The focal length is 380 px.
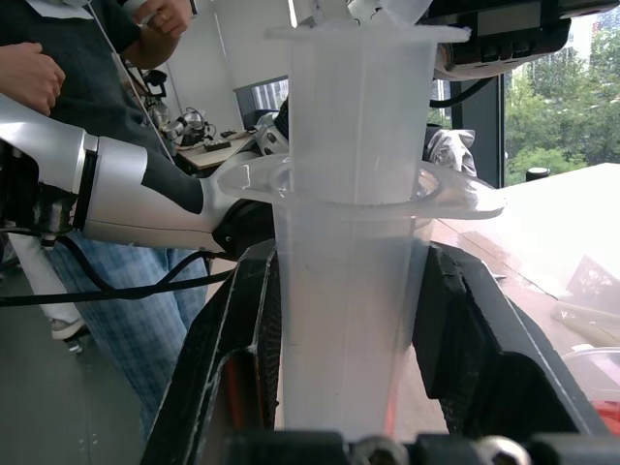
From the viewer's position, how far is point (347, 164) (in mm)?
72

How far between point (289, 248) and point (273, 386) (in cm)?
2.8

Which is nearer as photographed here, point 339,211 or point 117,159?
point 339,211

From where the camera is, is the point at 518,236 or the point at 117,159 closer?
the point at 117,159

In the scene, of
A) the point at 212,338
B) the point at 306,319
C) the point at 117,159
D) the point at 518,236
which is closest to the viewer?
the point at 212,338

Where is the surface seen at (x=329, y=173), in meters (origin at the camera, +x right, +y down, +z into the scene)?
(0.005, -0.011, 0.074)

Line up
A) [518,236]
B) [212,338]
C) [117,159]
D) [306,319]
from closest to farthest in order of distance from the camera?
[212,338] → [306,319] → [117,159] → [518,236]

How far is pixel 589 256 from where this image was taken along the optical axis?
0.387 meters

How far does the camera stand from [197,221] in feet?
0.851

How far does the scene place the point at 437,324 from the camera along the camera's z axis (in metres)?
0.074

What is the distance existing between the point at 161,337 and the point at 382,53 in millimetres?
811

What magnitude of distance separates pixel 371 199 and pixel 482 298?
0.027m

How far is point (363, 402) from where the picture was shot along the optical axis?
0.096 metres

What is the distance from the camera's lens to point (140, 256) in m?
0.673

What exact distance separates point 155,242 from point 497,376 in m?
0.240

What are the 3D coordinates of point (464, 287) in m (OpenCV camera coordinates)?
(0.029, 0.010, 0.070)

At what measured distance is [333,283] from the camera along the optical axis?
81mm

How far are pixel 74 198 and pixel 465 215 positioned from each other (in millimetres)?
224

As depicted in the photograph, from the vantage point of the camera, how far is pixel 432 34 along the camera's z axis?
65 mm

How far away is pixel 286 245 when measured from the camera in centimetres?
8.1

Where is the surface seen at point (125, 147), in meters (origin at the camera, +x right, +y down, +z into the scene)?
(-0.115, -0.055, 0.245)

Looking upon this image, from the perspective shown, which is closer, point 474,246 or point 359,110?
point 359,110
